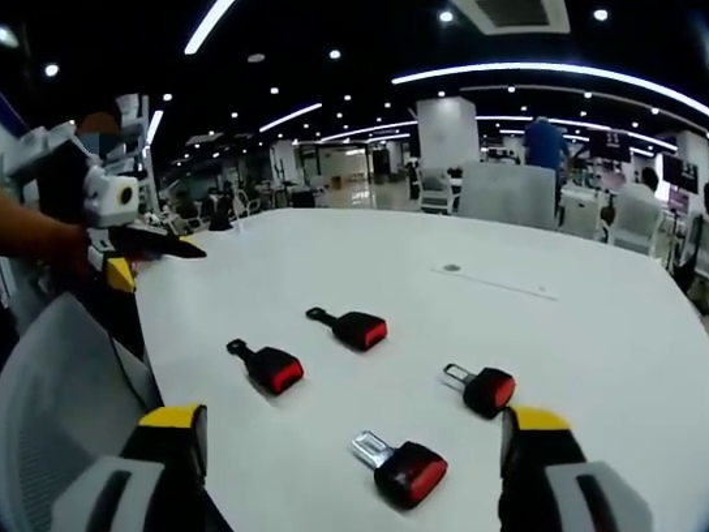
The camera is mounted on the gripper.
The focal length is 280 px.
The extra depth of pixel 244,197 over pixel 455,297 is 5047 mm.
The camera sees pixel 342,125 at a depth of 5964 mm.
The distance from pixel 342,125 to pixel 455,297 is 6474 mm.
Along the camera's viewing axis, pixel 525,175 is 980 mm out.
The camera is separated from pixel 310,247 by 893 mm.
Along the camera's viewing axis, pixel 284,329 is 434 mm out.
